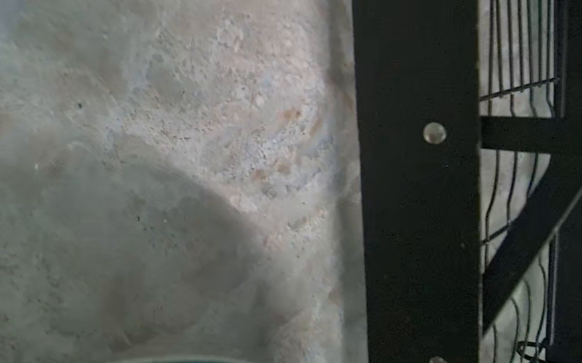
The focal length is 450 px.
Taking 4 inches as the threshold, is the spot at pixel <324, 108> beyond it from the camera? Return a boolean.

true

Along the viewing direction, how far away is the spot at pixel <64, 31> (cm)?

13.1 centimetres or so.

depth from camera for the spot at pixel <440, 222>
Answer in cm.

The spot at pixel <440, 222> sits about 20.4 centimetres away.

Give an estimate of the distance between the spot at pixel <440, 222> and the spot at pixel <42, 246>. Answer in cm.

I get 15.6 centimetres.

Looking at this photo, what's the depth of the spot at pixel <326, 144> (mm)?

The depth is 241 millimetres.

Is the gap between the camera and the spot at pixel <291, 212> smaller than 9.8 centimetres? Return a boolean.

false

